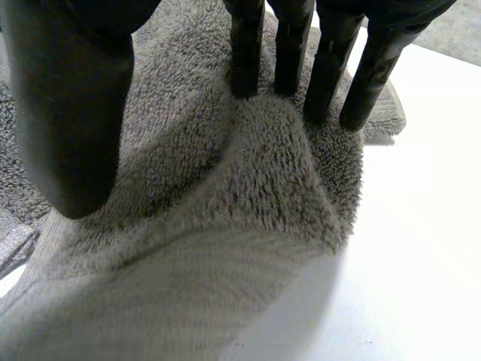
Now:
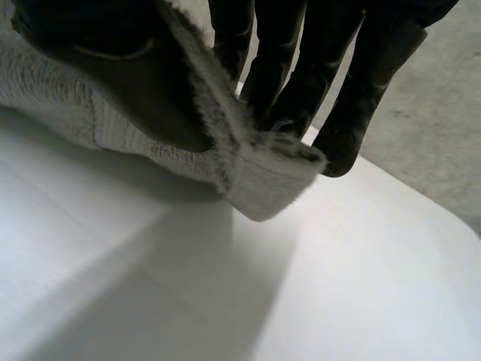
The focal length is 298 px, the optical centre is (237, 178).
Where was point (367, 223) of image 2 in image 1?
out of view
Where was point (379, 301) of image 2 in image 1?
out of view
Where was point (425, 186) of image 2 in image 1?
out of view
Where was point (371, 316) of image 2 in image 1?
out of view
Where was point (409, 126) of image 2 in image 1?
out of view
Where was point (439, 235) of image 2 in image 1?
out of view
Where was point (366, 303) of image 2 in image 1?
out of view
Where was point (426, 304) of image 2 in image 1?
out of view
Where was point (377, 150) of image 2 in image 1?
out of view
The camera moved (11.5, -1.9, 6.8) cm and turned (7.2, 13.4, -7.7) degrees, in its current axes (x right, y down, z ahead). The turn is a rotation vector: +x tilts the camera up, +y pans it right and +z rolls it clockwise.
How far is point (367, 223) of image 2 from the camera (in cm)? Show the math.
Match in image 1: out of view, so can't triangulate
Depth ~ 33.9 cm
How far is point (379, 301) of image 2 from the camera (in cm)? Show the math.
Match in image 1: out of view, so can't triangulate
Depth ~ 23.4 cm
